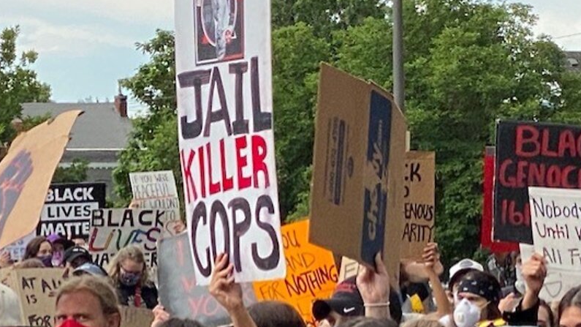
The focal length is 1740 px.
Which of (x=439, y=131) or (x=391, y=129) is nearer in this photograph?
(x=391, y=129)

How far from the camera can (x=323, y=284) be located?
910 centimetres

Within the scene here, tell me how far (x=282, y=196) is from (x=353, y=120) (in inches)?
1643

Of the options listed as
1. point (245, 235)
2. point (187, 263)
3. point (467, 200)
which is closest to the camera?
point (245, 235)

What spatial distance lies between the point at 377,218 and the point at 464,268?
3.53 m

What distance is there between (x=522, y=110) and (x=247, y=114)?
136ft

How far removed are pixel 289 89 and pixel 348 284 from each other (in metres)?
41.5

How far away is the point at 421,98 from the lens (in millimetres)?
48643

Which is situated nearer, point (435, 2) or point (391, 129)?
point (391, 129)

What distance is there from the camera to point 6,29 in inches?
1747

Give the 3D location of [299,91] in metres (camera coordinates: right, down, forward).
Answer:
(0.25, -2.04, 48.98)

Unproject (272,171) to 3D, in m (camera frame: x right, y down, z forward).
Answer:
(-0.06, 0.03, 6.08)

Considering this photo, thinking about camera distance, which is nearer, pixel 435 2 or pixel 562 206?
pixel 562 206

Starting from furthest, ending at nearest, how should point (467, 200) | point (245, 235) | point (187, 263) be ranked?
point (467, 200) → point (187, 263) → point (245, 235)

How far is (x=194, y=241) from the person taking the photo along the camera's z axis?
6.31 meters

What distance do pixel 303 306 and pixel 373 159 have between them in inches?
109

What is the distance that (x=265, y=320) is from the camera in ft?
20.6

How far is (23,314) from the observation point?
6430 millimetres

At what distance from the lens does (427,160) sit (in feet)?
35.1

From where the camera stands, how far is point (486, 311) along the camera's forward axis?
351 inches

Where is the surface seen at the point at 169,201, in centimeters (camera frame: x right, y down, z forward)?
(-122, 38, 1747)

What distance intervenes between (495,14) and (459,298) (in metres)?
41.6

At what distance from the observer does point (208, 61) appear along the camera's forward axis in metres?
6.28
